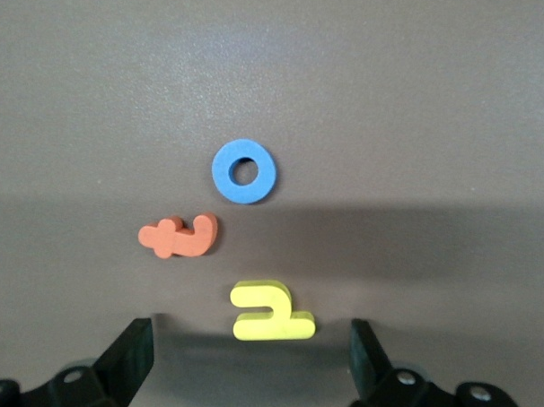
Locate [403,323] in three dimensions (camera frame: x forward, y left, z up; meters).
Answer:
(0.145, -0.055, -0.051)

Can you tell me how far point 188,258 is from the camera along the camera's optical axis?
151 mm

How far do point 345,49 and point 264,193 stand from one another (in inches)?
2.54

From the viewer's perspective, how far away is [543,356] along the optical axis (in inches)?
5.54

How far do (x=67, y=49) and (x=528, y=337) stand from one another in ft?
0.74

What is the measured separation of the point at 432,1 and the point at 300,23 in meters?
0.05

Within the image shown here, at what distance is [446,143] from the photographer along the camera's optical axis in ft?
0.44

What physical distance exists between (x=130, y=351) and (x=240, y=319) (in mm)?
43

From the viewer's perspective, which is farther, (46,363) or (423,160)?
(46,363)

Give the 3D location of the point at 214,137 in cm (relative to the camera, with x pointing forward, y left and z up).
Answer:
(14.4, 2.3, 2.7)

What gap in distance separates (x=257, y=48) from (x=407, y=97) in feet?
0.20

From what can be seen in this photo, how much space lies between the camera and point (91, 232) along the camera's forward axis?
15.3 cm

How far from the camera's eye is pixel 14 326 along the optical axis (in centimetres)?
16.2

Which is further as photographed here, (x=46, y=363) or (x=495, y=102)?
(x=46, y=363)

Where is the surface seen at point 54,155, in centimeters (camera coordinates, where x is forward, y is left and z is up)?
(15.1, 9.4, 2.1)

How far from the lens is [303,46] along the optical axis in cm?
13.6

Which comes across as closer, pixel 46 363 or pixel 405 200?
pixel 405 200

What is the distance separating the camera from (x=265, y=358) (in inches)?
6.01

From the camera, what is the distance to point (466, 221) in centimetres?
13.8

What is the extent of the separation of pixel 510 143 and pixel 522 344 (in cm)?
8.3

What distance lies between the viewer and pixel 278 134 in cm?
14.1
